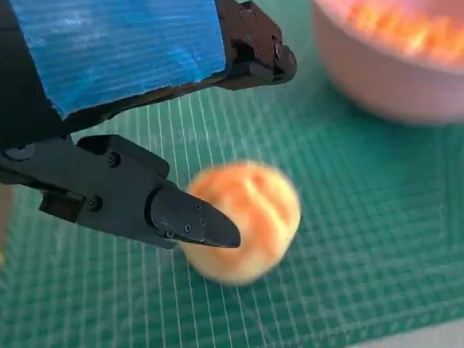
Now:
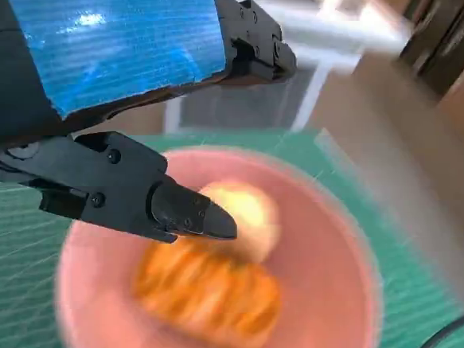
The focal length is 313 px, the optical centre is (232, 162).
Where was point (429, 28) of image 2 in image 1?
out of view
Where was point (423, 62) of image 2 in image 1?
out of view
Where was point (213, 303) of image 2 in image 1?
[422, 37]
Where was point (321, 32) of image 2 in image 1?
out of view
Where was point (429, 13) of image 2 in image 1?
out of view
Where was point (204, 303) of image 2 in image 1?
[414, 37]
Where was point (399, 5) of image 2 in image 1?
out of view
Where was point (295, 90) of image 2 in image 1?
out of view
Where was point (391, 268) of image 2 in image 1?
out of view
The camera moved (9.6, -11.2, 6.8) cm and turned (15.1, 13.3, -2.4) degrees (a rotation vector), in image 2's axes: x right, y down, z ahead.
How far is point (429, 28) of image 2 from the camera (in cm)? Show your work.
Same point in image 1: out of view, so can't triangulate
Depth ≈ 212.6 cm
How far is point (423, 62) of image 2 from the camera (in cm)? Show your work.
Same point in image 1: out of view, so can't triangulate
Depth ≈ 214.7 cm
